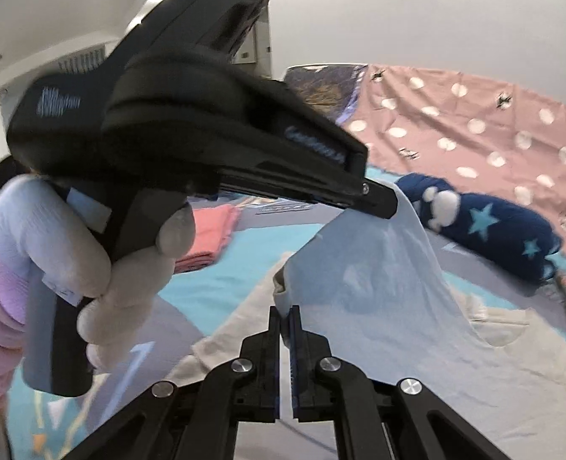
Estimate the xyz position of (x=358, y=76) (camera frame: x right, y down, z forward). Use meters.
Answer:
(0.363, -0.760, 1.078)

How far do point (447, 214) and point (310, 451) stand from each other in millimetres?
388

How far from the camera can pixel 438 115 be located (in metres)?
0.82

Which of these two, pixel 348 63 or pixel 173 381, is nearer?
pixel 173 381

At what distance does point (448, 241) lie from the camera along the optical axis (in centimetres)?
36.2

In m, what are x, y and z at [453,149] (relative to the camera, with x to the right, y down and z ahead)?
(0.589, -0.293, 0.737)

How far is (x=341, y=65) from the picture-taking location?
3.755ft

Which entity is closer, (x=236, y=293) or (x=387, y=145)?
(x=236, y=293)

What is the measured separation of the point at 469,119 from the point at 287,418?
1.08 metres

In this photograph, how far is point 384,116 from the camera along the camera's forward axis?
963 mm

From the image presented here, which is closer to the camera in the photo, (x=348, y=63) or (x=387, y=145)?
(x=387, y=145)

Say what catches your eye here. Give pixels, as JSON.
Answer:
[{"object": "pale blue cloth", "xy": [378, 277]}]

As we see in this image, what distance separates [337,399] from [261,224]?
0.49 m

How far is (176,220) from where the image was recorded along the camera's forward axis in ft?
0.33

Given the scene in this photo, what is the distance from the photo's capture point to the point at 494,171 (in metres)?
0.61

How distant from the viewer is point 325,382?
7.2 cm

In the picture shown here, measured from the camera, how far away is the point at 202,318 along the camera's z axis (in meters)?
0.27

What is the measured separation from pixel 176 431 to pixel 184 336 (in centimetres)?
21.0
